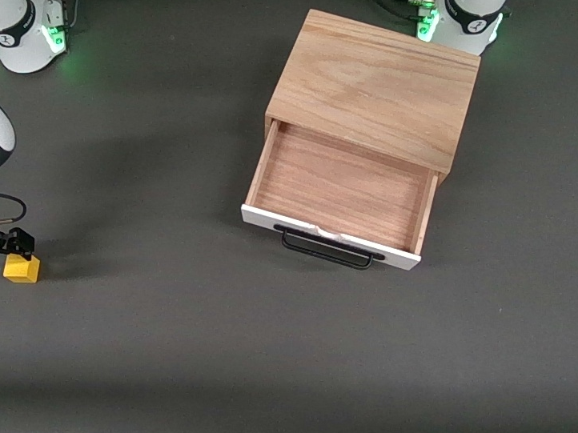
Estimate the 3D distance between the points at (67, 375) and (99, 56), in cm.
74.8
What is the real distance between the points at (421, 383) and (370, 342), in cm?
11.6
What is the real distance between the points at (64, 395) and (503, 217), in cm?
95.4
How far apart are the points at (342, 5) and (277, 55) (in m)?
0.231
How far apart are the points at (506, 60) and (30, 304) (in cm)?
119.8
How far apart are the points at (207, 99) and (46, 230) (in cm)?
46.6
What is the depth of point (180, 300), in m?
1.059
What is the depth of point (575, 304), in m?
1.017
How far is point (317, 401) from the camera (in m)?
0.982
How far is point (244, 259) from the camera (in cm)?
108.4
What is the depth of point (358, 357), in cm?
100.4
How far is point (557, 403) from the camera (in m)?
0.956
